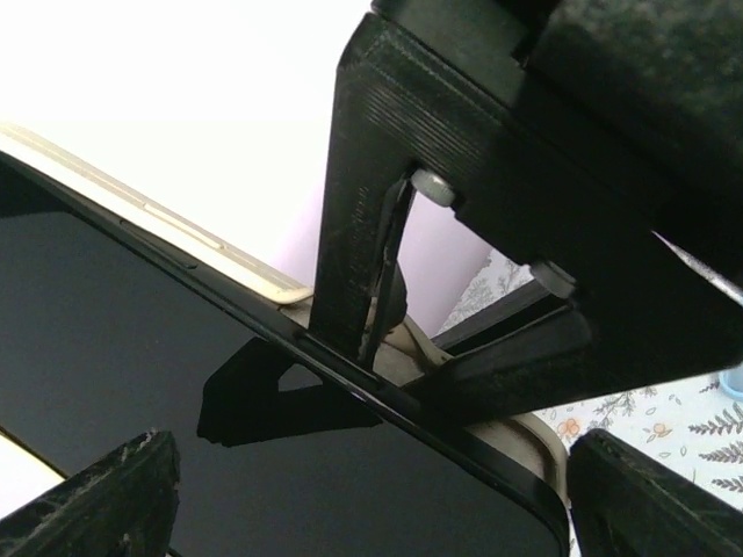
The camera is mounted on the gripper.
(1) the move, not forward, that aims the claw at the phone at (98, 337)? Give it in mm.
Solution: left: 58, then up: 16
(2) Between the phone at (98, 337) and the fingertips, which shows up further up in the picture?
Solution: the phone at (98, 337)
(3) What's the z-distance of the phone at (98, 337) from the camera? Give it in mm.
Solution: 105
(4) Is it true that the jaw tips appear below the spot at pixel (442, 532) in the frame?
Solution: no
